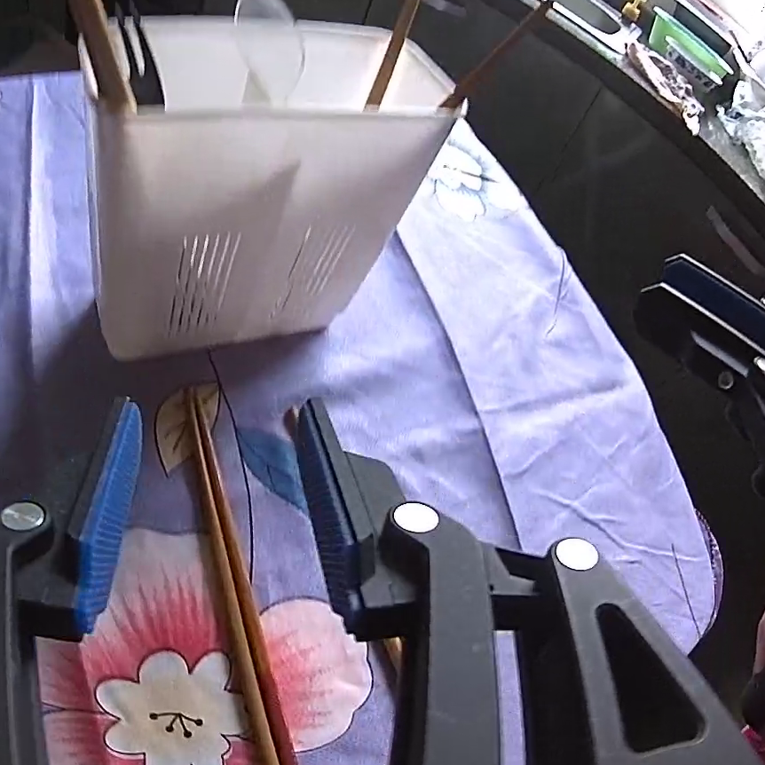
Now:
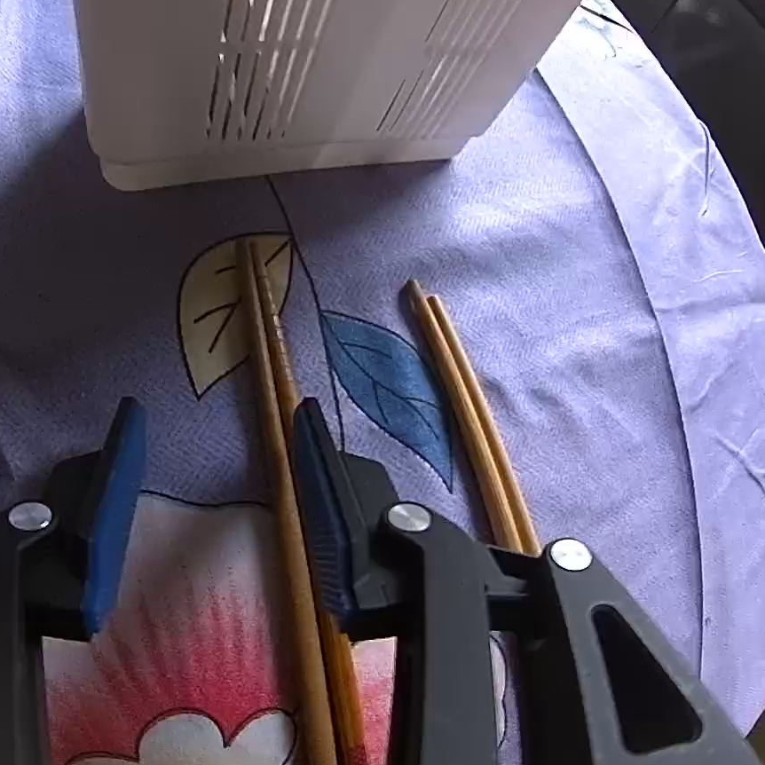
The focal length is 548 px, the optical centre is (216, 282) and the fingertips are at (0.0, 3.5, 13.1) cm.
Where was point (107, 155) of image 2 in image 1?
[112, 341]
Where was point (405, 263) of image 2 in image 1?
[288, 396]
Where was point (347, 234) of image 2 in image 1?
[253, 381]
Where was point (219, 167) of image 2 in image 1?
[177, 345]
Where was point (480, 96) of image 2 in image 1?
[334, 292]
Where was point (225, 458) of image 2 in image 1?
[183, 507]
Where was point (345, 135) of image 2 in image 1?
[251, 324]
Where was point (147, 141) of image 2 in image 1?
[135, 335]
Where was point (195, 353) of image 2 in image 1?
[165, 451]
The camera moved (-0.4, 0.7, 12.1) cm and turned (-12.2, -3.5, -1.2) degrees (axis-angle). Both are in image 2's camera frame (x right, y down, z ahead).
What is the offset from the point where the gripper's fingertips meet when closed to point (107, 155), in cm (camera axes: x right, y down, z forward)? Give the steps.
Match in image 1: (112, 341)
Lens distortion: too large to triangulate
Estimated depth ≈ 14.6 cm
Right of the camera ≈ -3.0 cm
Down from the camera ≈ -3.5 cm
Offset = (right, down, depth) - fingertips = (-3.0, -3.5, 14.6) - (0.0, 3.5, 13.1) = (-3.0, -7.0, 1.5) cm
Between the fingers? no
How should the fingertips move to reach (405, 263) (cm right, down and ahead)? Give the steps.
Match in image 1: (288, 396)
Lens distortion: small
Corrected for the turn = (288, 396) rotated by (12.2, 3.5, 1.2) degrees = (319, 280)
Disparity in x = 319 - 405 = -86 px
Pixels from centre = 319 - 216 = 103 px
Depth = (focal length · move right - pixels from centre · move ahead) / disparity = (548 · (-0.4) - 103 · 12.1) / (-86) = (-219.2 - 1246.3) / (-86) = -1465.5 / (-86) = 17.0 cm
Right of the camera ≈ 6.1 cm
Down from the camera ≈ -0.6 cm
Offset = (right, down, depth) - fingertips = (6.1, -0.6, 17.0) - (0.0, 3.5, 13.1) = (6.1, -4.1, 3.9) cm
Between the fingers? no
